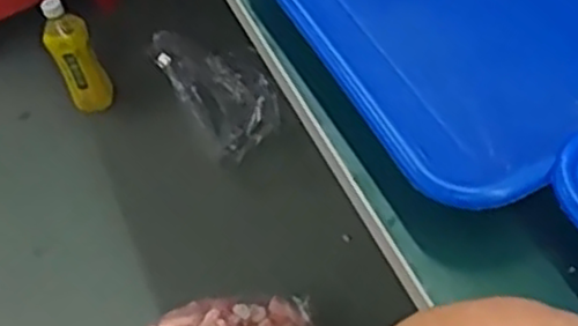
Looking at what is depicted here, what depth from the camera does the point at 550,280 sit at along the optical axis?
1.139 feet

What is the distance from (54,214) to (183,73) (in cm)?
43.8

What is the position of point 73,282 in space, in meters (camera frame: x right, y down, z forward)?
(-0.394, 0.220, 1.618)

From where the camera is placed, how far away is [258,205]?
4.863ft

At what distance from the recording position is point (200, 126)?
133.5 centimetres

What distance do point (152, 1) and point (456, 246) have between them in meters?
1.587

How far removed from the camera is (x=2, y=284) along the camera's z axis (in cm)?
162.8

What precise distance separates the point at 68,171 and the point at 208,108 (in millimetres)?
373

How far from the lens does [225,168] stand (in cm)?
139.8

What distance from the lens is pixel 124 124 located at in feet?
5.377

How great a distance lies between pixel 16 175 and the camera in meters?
1.615

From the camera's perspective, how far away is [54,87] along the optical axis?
5.266 feet

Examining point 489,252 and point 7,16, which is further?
point 7,16

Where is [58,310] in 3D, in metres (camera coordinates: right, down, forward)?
(-0.419, 0.269, 1.611)

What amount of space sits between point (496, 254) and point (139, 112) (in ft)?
4.395

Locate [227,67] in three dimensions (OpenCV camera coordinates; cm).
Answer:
(-9.9, -15.5, 138.9)

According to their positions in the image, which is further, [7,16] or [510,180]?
[7,16]

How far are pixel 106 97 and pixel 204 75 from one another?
247 mm

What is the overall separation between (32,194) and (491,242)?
1.373 metres

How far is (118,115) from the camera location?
5.374ft
